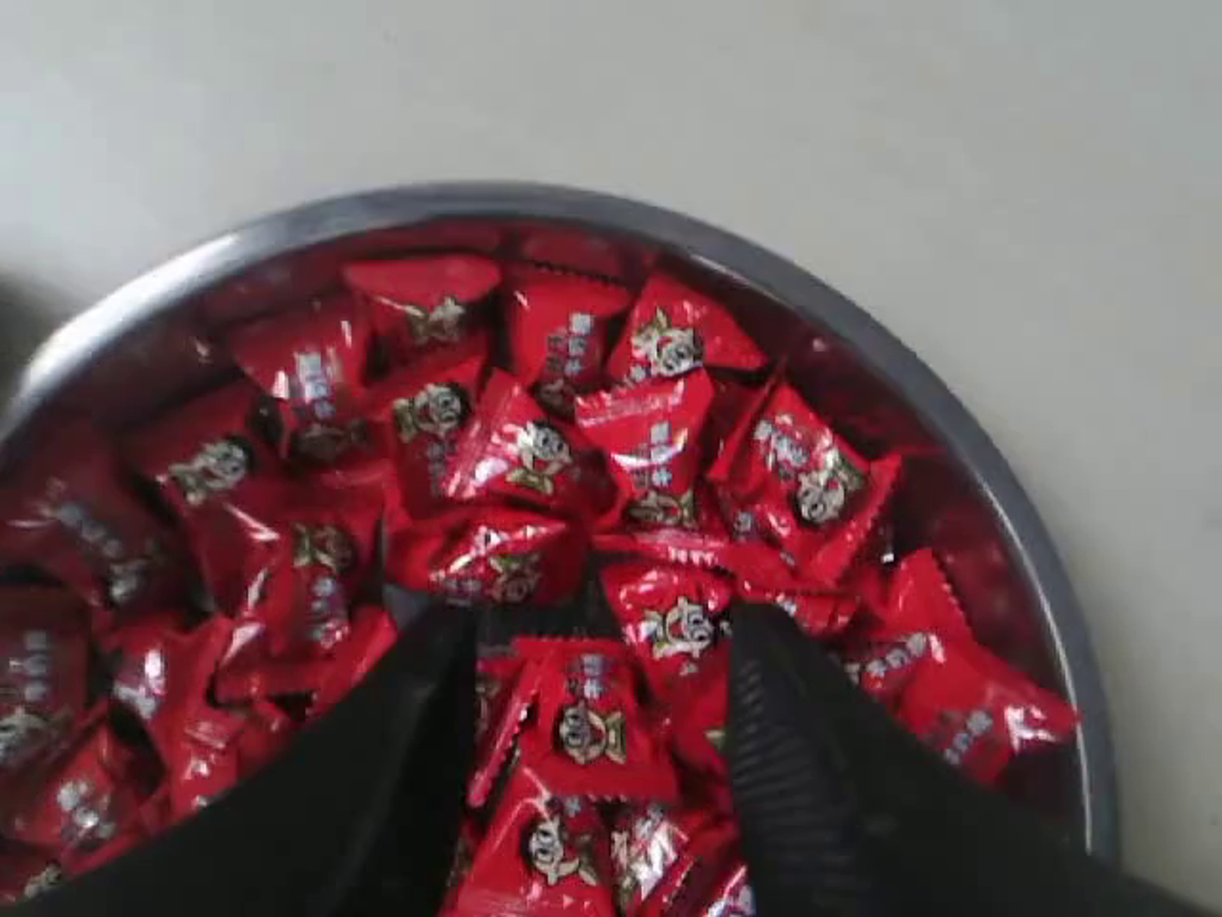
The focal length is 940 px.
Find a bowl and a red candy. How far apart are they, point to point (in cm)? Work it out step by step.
Bowl: pixel (128, 358), depth ≈ 18.0 cm
Red candy: pixel (422, 300), depth ≈ 18.6 cm
Gap in the image plane ≈ 5.6 cm
Depth gap = 18.6 - 18.0 = 0.6 cm
Distance = √(gap in the image plane² + depth gap²) = √(5.6² + 0.6²) = 5.6 cm
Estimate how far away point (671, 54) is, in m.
0.230
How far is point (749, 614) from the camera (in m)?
0.112
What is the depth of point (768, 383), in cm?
19.1
